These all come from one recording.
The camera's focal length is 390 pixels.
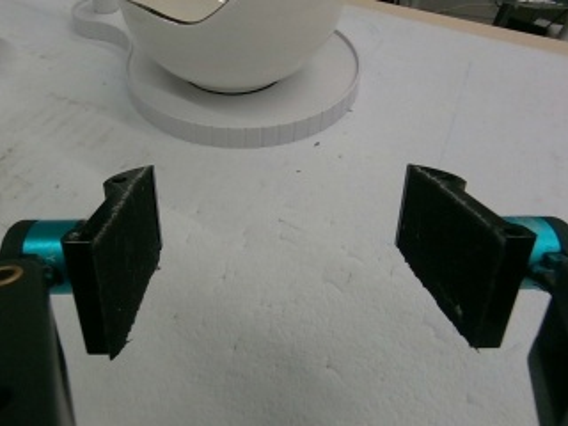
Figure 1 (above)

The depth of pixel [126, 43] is 29.7 cm.
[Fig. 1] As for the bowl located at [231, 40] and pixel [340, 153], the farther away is pixel [340, 153].
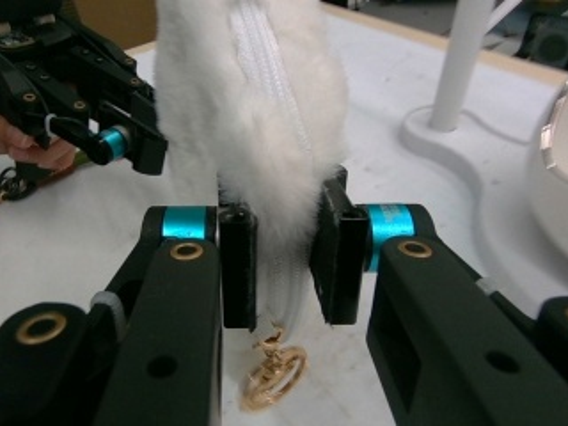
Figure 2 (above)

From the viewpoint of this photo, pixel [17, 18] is 19.7 cm away.
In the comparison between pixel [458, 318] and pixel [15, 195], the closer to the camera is pixel [458, 318].
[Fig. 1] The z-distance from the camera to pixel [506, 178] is 23.4 cm.
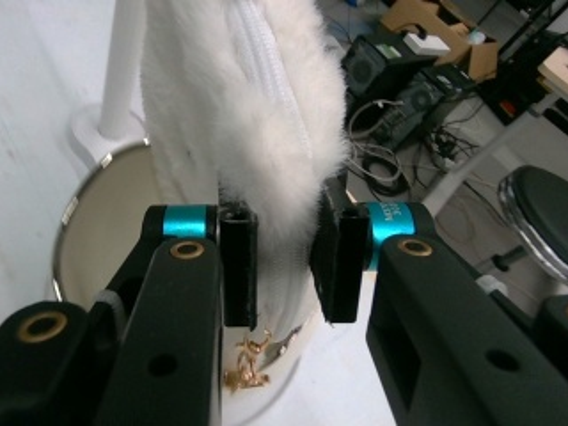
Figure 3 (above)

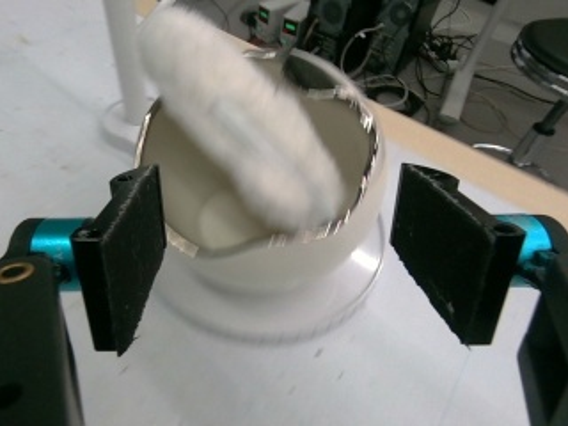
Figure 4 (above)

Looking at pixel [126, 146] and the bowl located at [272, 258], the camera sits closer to the bowl located at [272, 258].
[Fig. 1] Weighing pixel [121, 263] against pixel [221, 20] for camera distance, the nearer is pixel [121, 263].
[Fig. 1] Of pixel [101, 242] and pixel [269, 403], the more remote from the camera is pixel [269, 403].
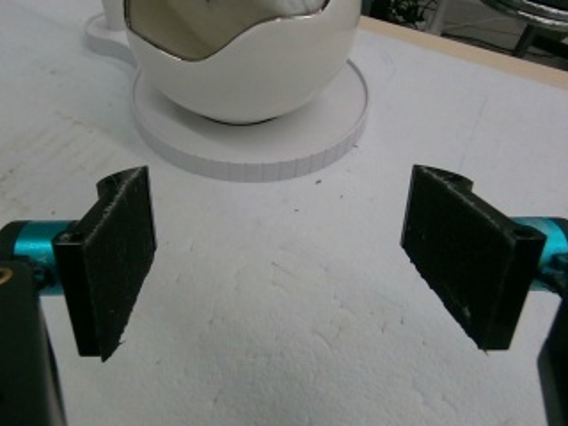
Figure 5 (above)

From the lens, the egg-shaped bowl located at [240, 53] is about 17.6 cm away.
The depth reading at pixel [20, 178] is 21.8 cm.
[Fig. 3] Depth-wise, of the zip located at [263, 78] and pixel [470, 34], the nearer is the zip located at [263, 78].
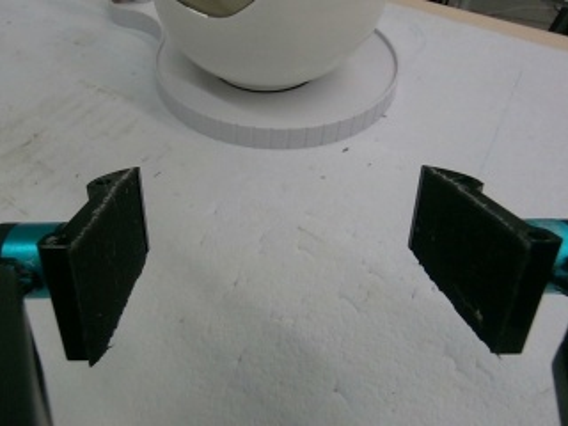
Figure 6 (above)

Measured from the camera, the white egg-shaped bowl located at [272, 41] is 18.7 cm away.
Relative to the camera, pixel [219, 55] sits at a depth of 20.0 cm.
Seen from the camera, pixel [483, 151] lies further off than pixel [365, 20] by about 3.8 cm.
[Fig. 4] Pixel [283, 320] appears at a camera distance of 22.3 cm.
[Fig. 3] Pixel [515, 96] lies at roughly 238.1 cm from the camera.
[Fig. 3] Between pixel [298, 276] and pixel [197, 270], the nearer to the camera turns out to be pixel [197, 270].
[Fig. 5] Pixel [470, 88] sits 31.7 cm from the camera.
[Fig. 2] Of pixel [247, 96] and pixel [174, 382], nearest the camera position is pixel [174, 382].
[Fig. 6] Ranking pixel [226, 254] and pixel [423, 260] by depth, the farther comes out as pixel [226, 254].
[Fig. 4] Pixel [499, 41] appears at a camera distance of 196.2 cm.
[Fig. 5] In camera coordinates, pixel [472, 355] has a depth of 17.7 cm.
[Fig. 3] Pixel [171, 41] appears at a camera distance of 10.5 cm.
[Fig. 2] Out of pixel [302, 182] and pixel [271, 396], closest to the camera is pixel [302, 182].
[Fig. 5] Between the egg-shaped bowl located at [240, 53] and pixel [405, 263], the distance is 13.2 cm.
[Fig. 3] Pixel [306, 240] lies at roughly 10.6 cm from the camera.
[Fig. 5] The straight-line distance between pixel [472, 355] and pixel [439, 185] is 11.3 cm.
